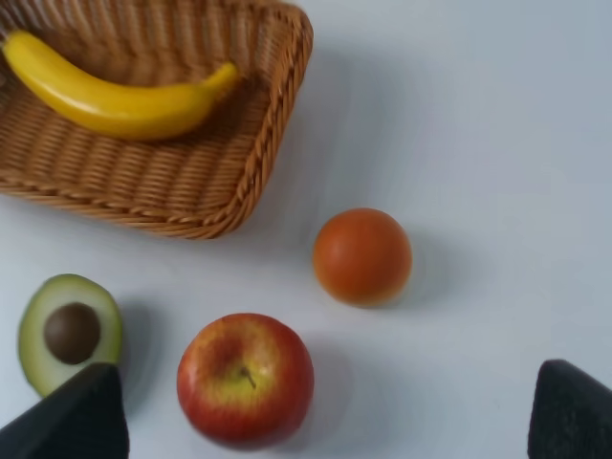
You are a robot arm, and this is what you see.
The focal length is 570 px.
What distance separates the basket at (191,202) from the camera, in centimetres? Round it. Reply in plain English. The estimated depth of the basket at (191,202) from the camera is 43 centimetres.
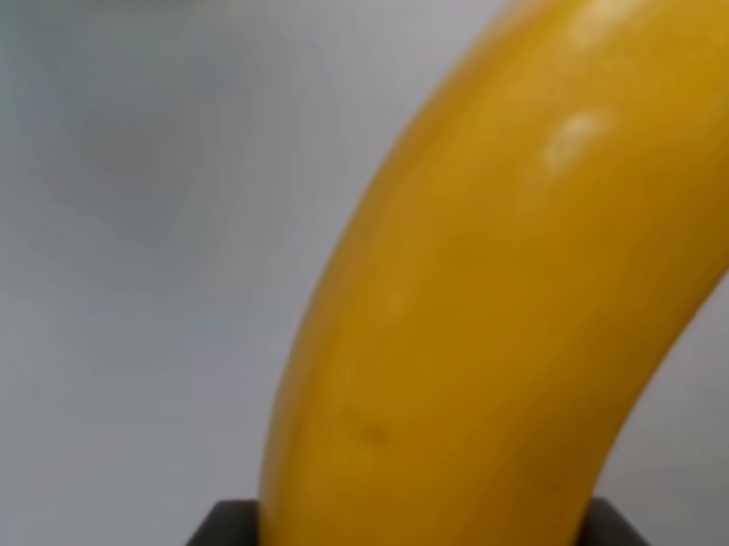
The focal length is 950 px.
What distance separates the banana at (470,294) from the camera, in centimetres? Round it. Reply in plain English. The estimated depth of the banana at (470,294) from the camera is 8 centimetres.
